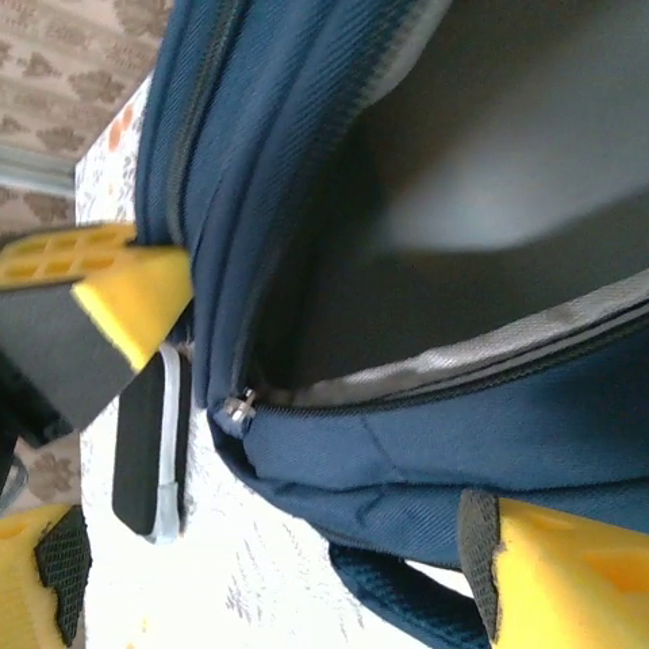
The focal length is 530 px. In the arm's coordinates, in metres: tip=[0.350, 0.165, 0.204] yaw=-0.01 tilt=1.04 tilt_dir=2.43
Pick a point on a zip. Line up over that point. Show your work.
Zip: at (419, 398)
Spot straight below the gripper: (466, 488)
Error right in the picture: about -0.002 m
Error up in the picture: about 0.022 m
Picture right, in the arm's axes = (cos(yaw), sin(yaw)) = (cos(-0.01), sin(-0.01)) = (1.000, -0.010)
Picture up, in the arm's axes = (-sin(yaw), cos(yaw)) = (0.010, 1.000)
Move = error right * picture right + error up * picture up = -0.002 * (1.000, -0.010) + 0.022 * (0.010, 1.000) = (-0.002, 0.022) m
Goal = tip + move = (0.350, 0.165) + (-0.002, 0.022) = (0.348, 0.187) m
Length of the move = sqrt((-0.002)^2 + 0.022^2) = 0.022 m
Lined up before the move (within 0.02 m)? 0.022 >= 0.02, so no
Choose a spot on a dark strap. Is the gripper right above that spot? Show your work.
Dark strap: at (410, 601)
Spot straight below the gripper: (466, 488)
Error right in the picture: about -0.060 m
Error up in the picture: about -0.054 m
Picture right, in the arm's axes = (cos(yaw), sin(yaw)) = (cos(-0.01), sin(-0.01)) = (1.000, -0.010)
Picture up, in the arm's axes = (-sin(yaw), cos(yaw)) = (0.010, 1.000)
Move = error right * picture right + error up * picture up = -0.060 * (1.000, -0.010) + (-0.054) * (0.010, 1.000) = (-0.061, -0.053) m
Goal = tip + move = (0.350, 0.165) + (-0.061, -0.053) = (0.289, 0.112) m
Length of the move = sqrt((-0.061)^2 + (-0.053)^2) = 0.081 m
Lined up (within 0.02 m)? 0.081 >= 0.02, so no
